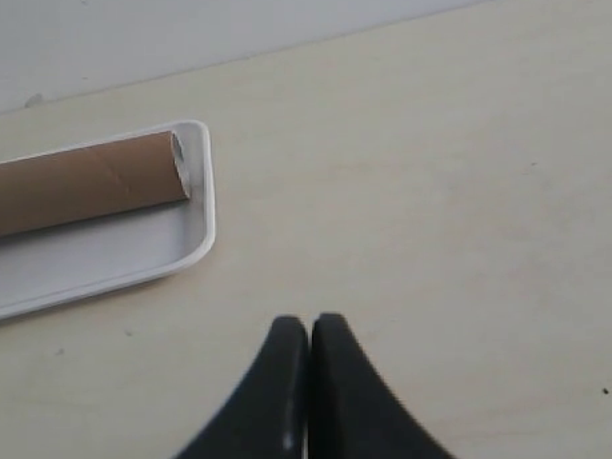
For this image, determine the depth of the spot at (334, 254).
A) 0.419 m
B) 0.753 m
A)
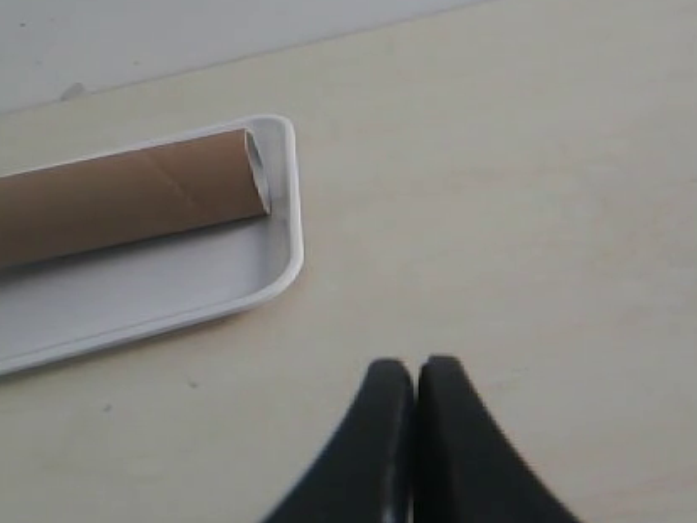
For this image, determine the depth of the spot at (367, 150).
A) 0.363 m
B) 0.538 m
B)
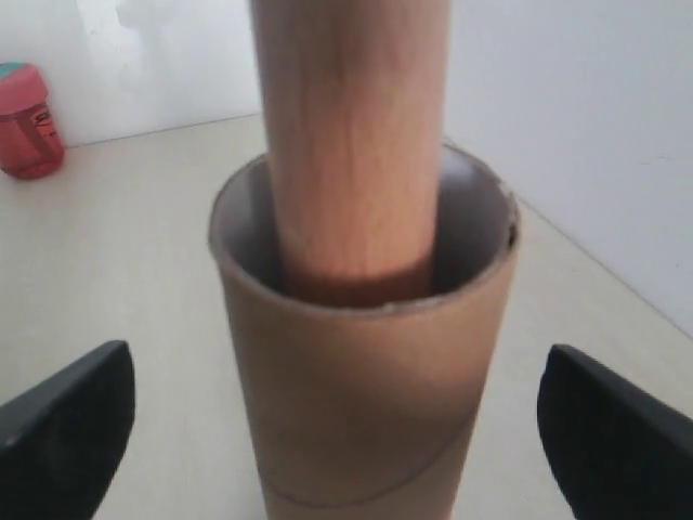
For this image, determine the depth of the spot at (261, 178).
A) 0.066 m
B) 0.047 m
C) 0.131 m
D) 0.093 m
D)
